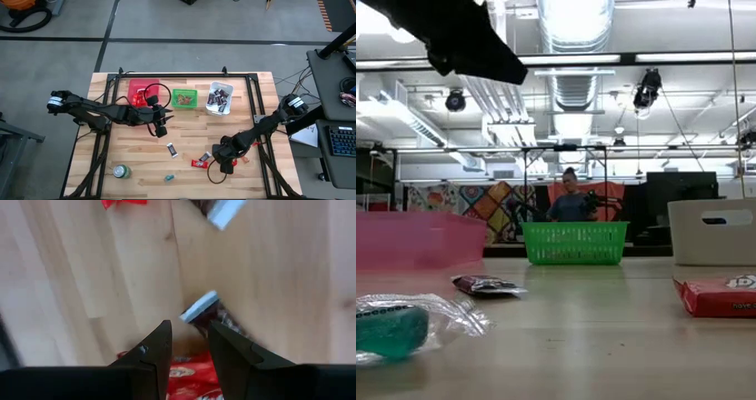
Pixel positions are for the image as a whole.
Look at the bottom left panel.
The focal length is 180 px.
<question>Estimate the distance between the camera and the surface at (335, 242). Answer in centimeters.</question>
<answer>10.3cm</answer>
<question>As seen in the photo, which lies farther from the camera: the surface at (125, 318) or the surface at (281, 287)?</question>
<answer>the surface at (125, 318)</answer>
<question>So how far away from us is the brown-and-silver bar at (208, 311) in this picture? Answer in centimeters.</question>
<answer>12.2cm</answer>
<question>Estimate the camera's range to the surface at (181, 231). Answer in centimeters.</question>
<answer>12.0cm</answer>
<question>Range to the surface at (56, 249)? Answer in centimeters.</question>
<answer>14.4cm</answer>
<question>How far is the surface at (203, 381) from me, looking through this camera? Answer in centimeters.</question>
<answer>12.9cm</answer>
